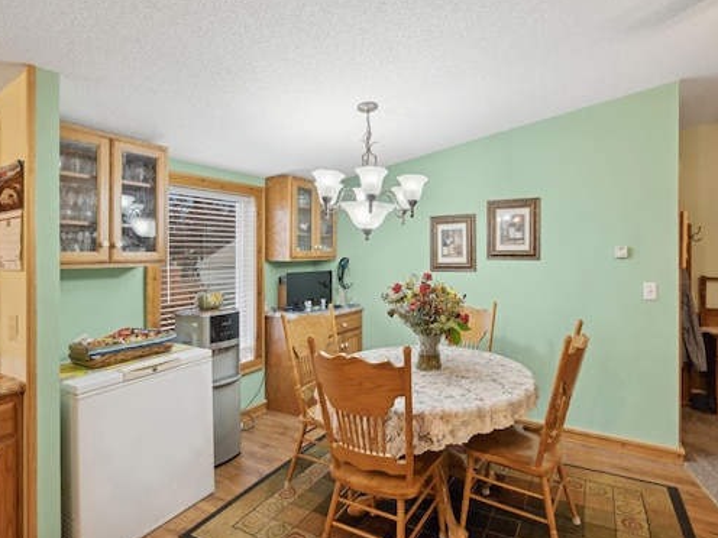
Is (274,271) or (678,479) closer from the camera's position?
(678,479)

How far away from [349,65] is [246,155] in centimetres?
143

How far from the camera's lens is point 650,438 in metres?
2.84

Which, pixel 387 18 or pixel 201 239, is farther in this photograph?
pixel 201 239

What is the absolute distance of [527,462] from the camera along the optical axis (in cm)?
189

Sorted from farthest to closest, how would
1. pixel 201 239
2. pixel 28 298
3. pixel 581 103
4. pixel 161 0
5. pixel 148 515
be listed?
pixel 201 239
pixel 581 103
pixel 148 515
pixel 28 298
pixel 161 0

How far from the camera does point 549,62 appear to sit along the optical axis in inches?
89.1

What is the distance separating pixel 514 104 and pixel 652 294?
1.69 meters

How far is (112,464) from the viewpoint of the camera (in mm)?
2154

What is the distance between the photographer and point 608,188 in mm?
2947

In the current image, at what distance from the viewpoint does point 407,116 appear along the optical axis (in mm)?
2855

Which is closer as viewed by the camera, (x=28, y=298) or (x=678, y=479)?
(x=28, y=298)

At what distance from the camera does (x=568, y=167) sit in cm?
311

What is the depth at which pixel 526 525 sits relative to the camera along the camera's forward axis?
7.09 feet

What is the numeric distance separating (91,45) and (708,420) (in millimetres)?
4871

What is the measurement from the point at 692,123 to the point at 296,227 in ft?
12.7

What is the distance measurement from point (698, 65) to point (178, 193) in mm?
3746

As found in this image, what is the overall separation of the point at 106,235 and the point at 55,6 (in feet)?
3.99

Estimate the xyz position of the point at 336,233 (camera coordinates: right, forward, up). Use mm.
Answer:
(-219, 4404, 382)

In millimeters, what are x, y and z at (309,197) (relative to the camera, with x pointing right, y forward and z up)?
(-468, 4058, 704)

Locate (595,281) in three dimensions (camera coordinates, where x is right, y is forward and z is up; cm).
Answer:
(183, 303, -9)

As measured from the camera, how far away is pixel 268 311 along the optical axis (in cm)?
388

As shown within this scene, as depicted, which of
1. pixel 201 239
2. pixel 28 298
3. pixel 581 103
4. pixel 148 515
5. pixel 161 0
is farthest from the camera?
pixel 201 239
